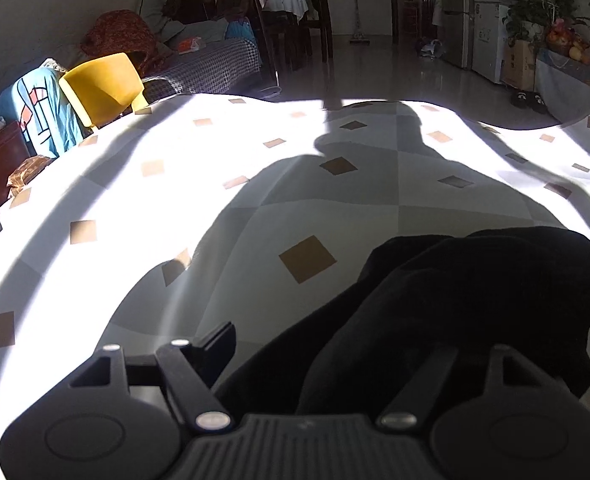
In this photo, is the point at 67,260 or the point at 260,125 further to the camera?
the point at 260,125

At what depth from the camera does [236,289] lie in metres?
0.279

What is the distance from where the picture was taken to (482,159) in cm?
46.8

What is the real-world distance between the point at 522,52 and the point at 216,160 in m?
2.044

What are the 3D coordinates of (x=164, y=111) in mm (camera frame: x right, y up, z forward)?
(-310, 308, 661)

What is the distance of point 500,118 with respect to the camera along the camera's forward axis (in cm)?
131.9

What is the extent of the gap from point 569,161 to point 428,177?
0.419 m

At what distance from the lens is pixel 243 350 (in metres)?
0.228

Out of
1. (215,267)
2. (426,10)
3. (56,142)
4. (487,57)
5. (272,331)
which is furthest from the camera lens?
(426,10)

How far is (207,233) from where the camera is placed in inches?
14.56

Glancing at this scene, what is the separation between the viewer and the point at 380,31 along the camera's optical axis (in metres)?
3.631

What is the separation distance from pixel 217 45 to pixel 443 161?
1.553 m

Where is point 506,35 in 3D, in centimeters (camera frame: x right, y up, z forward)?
(142.7, 143.9, 145.6)

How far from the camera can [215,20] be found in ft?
5.280

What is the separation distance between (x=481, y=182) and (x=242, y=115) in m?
0.535

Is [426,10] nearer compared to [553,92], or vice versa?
[553,92]

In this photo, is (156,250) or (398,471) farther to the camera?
(156,250)

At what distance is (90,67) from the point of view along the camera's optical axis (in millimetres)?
566

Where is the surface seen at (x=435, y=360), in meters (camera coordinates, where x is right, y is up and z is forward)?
(0.042, -0.036, 0.083)

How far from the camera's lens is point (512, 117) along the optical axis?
4.319ft

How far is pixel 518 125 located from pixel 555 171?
1.110m

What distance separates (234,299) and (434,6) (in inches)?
138.75

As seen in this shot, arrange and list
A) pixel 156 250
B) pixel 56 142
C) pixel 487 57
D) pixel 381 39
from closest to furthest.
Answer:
pixel 156 250 < pixel 56 142 < pixel 487 57 < pixel 381 39
